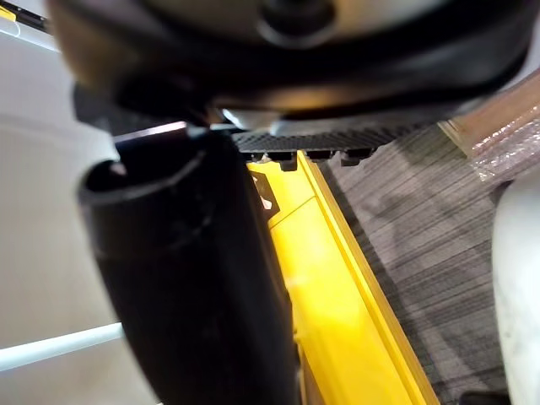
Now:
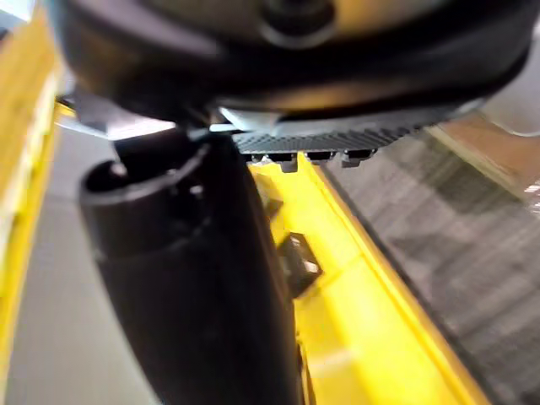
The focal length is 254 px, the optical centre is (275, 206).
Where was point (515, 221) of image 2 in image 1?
[455, 175]
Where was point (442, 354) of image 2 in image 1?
[366, 280]
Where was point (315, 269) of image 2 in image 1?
[271, 207]
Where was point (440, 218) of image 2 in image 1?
[394, 168]
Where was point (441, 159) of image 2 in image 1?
hidden
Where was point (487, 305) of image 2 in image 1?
[415, 244]
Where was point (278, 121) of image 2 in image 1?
on the gripper
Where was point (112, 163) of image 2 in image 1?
on the gripper
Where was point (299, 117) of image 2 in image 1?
on the gripper
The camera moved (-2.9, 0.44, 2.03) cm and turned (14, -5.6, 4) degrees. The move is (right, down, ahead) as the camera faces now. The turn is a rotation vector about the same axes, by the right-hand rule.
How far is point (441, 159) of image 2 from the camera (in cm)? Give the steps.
Match in image 1: hidden, so can't triangulate
Estimated depth: about 60.9 cm
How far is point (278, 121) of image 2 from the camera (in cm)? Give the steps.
Match in image 1: it moves with the camera, so can't triangulate
Estimated depth: about 5.9 cm
